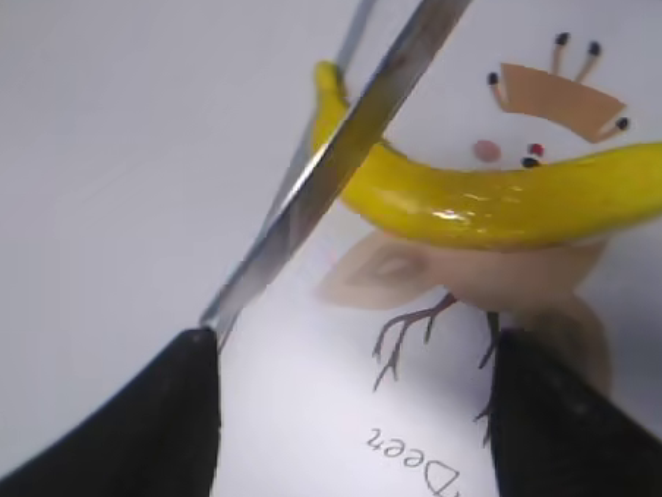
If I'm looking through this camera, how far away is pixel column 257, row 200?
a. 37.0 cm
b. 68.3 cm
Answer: a. 37.0 cm
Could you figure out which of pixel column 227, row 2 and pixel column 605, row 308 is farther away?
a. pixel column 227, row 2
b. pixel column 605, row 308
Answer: a. pixel column 227, row 2
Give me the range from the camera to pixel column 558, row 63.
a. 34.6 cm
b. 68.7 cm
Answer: a. 34.6 cm
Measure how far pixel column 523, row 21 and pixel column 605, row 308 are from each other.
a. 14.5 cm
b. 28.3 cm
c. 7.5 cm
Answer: a. 14.5 cm
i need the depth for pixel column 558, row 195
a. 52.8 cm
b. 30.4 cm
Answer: b. 30.4 cm
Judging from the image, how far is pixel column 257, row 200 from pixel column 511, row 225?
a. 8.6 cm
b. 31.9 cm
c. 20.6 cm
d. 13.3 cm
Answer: d. 13.3 cm
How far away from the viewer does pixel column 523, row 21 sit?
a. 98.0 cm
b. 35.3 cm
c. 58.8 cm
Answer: b. 35.3 cm
